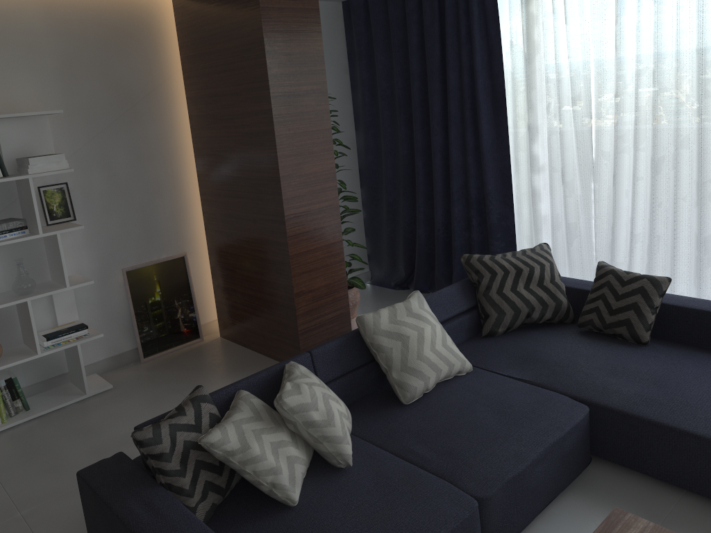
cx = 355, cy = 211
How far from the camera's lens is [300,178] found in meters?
3.88

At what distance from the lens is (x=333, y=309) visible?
4.15 m

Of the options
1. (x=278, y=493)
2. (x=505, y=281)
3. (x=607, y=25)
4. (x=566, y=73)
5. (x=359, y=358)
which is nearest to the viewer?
(x=278, y=493)

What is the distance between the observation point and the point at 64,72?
3976 mm

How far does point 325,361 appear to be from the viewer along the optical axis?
284 cm

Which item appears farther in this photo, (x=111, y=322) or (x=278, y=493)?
(x=111, y=322)

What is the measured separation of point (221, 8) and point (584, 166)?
2593 millimetres

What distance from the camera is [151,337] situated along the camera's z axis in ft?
14.6

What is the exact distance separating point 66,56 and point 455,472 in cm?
344

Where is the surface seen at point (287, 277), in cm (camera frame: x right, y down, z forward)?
(-43, 42, 392)

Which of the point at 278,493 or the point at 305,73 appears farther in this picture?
the point at 305,73

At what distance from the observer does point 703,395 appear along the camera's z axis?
2.65m

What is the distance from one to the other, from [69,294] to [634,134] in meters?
3.79

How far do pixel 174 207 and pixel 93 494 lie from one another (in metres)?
2.70

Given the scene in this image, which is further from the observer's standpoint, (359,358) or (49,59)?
(49,59)

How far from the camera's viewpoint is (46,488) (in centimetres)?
299

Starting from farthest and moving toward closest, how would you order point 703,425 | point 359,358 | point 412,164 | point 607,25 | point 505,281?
point 412,164 > point 607,25 > point 505,281 > point 359,358 > point 703,425

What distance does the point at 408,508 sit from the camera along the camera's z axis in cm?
213

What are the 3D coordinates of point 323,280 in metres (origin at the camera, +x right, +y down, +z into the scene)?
(-0.21, 0.46, 4.07)

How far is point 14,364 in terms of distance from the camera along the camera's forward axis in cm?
361

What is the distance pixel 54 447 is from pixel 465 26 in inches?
150

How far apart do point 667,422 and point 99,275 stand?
351 cm

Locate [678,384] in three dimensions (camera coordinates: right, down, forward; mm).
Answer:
(1447, 773, 2751)
